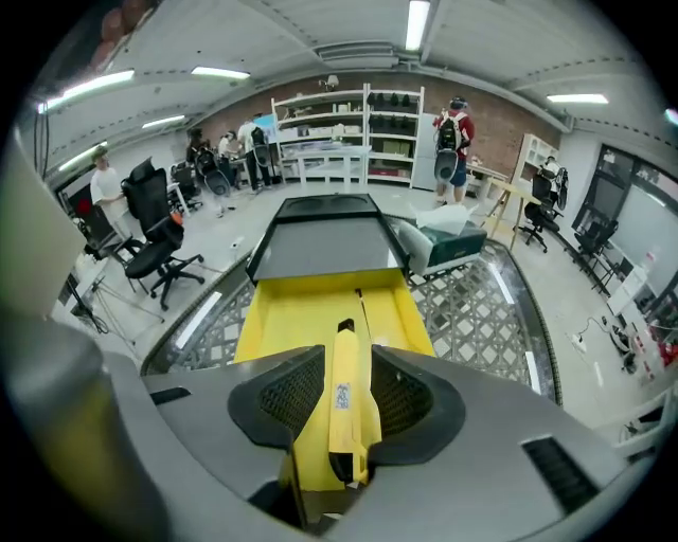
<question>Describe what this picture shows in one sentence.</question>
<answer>A gripper is positioned around a yellow tool over a yellow box with a dark lid, in a bright workshop with people, office chairs and shelves in the background.</answer>
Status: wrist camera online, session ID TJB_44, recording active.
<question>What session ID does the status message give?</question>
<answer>The session ID is TJB_44.</answer>
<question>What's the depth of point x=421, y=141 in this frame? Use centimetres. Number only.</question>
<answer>236.9</answer>
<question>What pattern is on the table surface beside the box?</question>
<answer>Light and dark diamond checks</answer>
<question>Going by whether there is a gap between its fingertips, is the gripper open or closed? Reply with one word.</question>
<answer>Open</answer>
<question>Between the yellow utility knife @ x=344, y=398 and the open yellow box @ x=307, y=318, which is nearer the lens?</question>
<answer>yellow utility knife</answer>
